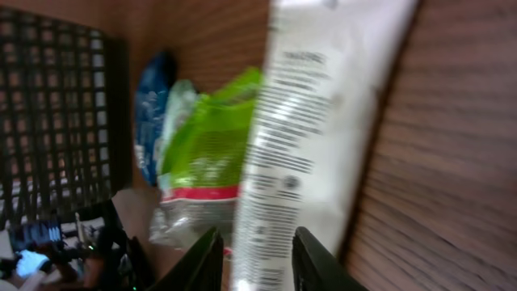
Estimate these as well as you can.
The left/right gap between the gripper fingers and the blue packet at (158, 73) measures 4.6 in to the left.
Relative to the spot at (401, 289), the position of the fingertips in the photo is higher.
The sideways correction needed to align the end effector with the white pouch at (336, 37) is 1.5 in to the right.
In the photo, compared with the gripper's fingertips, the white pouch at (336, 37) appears higher.
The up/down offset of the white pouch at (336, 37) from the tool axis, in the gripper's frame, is 2.6 in up.
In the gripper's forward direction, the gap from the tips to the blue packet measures 9.6 in.
